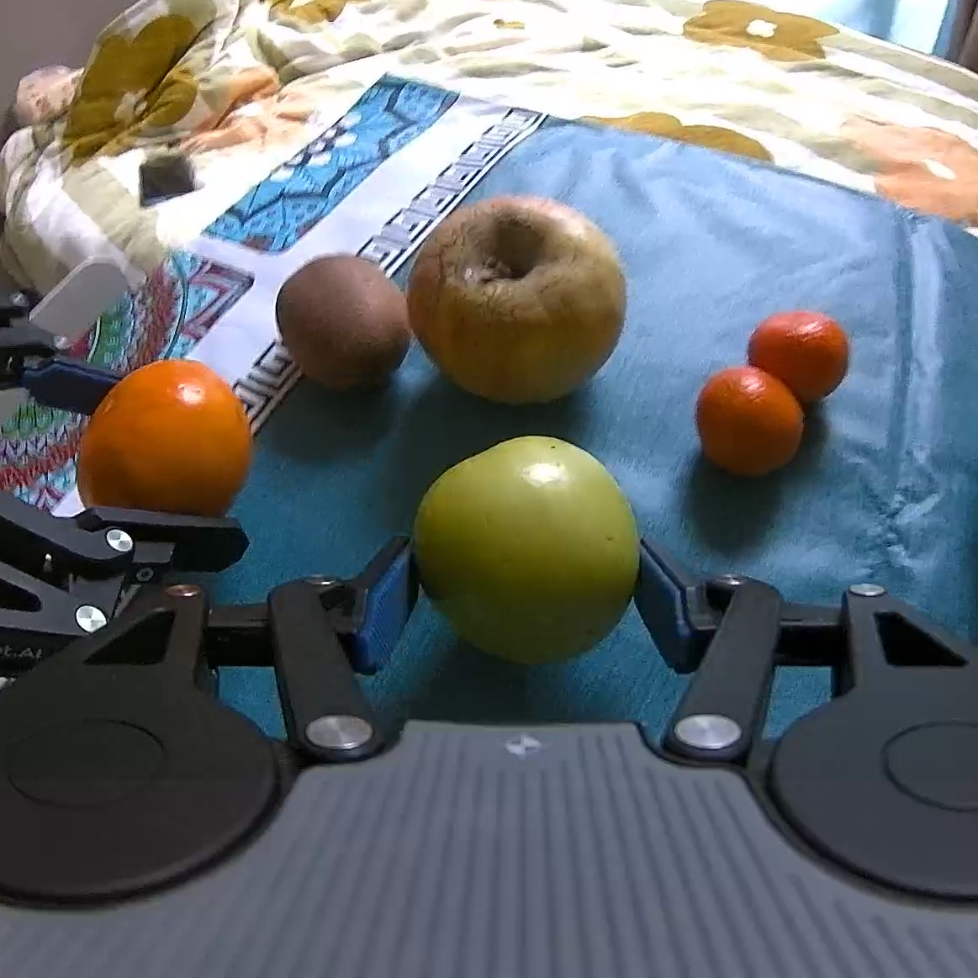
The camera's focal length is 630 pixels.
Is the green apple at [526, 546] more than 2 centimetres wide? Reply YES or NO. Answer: YES
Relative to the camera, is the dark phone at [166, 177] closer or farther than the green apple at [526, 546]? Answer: farther
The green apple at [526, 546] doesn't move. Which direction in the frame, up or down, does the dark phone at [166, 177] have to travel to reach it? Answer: down
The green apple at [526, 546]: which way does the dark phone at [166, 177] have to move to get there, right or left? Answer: right
